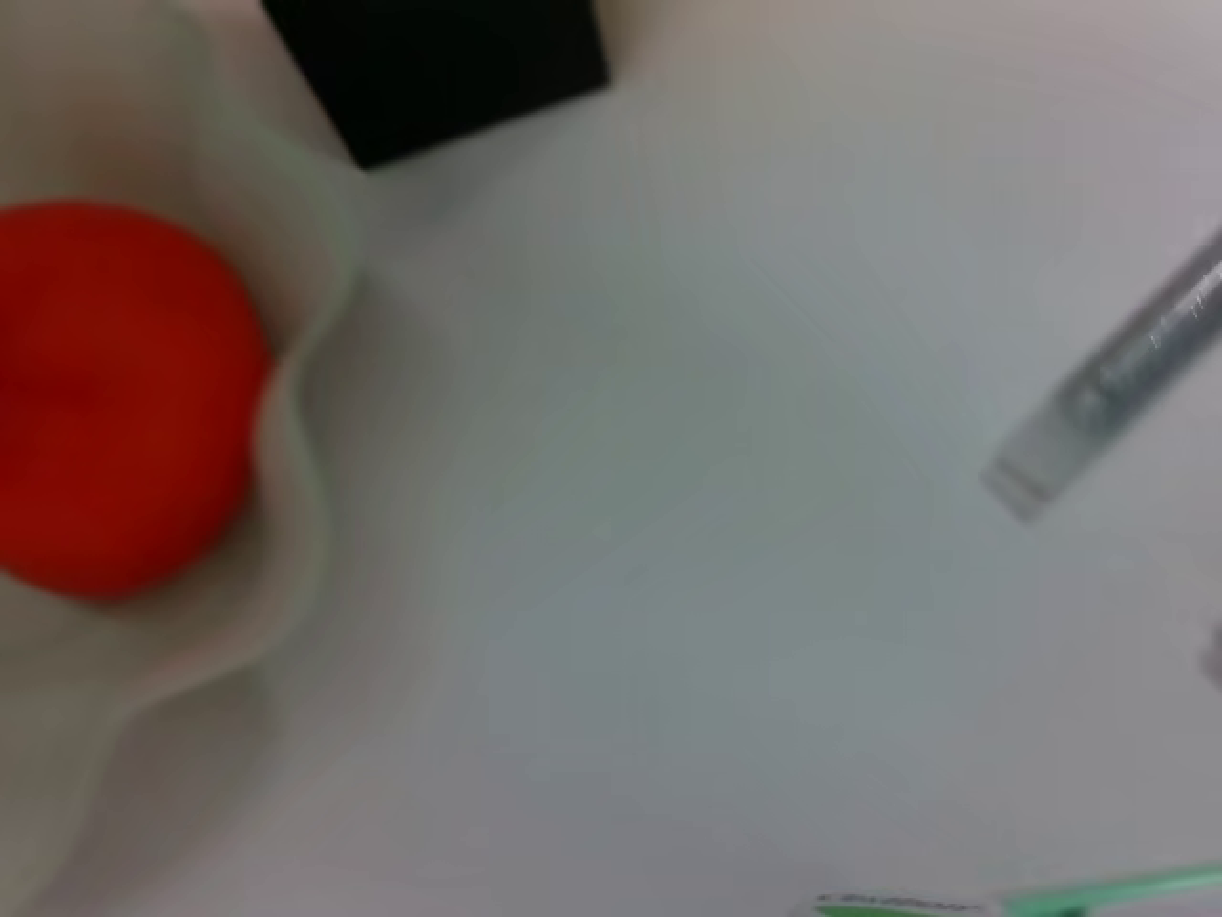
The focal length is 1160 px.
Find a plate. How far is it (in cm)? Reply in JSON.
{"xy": [287, 514], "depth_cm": 25.1}
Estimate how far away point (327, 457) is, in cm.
28.9
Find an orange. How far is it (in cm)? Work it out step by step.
Pixel: (115, 394)
Edge pixels: (137, 211), (137, 591)
Apparent size = 591 - 211 = 380 px
Real size ~ 8.3 cm
Distance from the camera = focal length * real size / apparent size = 1160 * 8.3 / 380 = 25.3 cm
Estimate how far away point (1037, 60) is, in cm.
29.7
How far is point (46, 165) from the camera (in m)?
0.297
